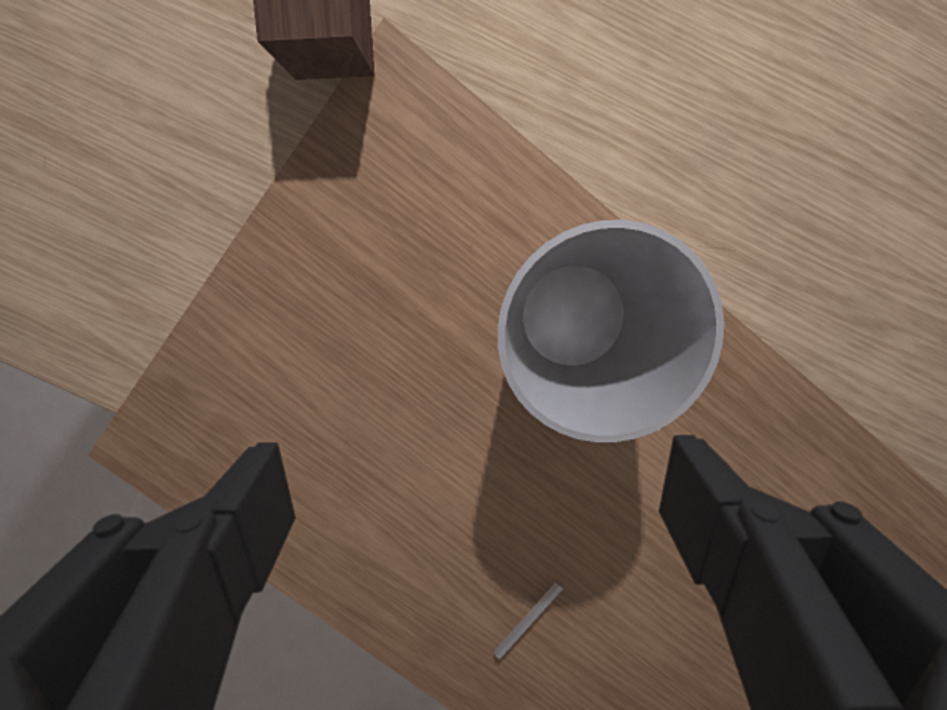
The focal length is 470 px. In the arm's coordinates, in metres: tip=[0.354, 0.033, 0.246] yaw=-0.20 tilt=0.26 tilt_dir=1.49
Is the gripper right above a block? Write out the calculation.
Block: at (317, 37)
Spot straight below the gripper: (483, 358)
Offset right in the image ~ -0.073 m
Offset up in the image ~ 0.157 m
Image right, in the arm's axes = (cos(yaw), sin(yaw)) = (cos(-0.20), sin(-0.20)) = (0.980, -0.199)
Image up, in the arm's axes = (-sin(yaw), cos(yaw)) = (0.199, 0.980)
Move = offset right * image right + offset up * image up = -0.073 * (0.980, -0.199) + 0.157 * (0.199, 0.980) = (-0.040, 0.168) m
New position = tip + move = (0.354, 0.033) + (-0.040, 0.168) = (0.314, 0.201) m
Distance to move = sqrt((-0.040)**2 + 0.168**2) = 0.173 m
Lined up (within 0.02 m)? 0.173 >= 0.02, so no
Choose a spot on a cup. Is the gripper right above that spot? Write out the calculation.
Cup: at (610, 330)
Spot straight below the gripper: (483, 358)
Offset right in the image ~ 0.074 m
Offset up in the image ~ 0.016 m
Image right, in the arm's axes = (cos(yaw), sin(yaw)) = (cos(-0.20), sin(-0.20)) = (0.980, -0.199)
Image up, in the arm's axes = (-sin(yaw), cos(yaw)) = (0.199, 0.980)
Move = offset right * image right + offset up * image up = 0.074 * (0.980, -0.199) + 0.016 * (0.199, 0.980) = (0.076, 0.001) m
New position = tip + move = (0.354, 0.033) + (0.076, 0.001) = (0.430, 0.034) m
Distance to move = sqrt(0.076**2 + 0.001**2) = 0.076 m
Lined up (within 0.02 m)? 0.076 >= 0.02, so no
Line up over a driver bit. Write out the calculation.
Driver bit: at (528, 619)
Spot straight below the gripper: (483, 358)
Offset right in the image ~ 0.027 m
Offset up in the image ~ -0.173 m
Image right, in the arm's axes = (cos(yaw), sin(yaw)) = (cos(-0.20), sin(-0.20)) = (0.980, -0.199)
Image up, in the arm's axes = (-sin(yaw), cos(yaw)) = (0.199, 0.980)
Move = offset right * image right + offset up * image up = 0.027 * (0.980, -0.199) + (-0.173) * (0.199, 0.980) = (-0.008, -0.175) m
New position = tip + move = (0.354, 0.033) + (-0.008, -0.175) = (0.346, -0.142) m
Distance to move = sqrt((-0.008)**2 + (-0.175)**2) = 0.175 m
Already lined up (within 0.02 m)? 0.175 >= 0.02, so no
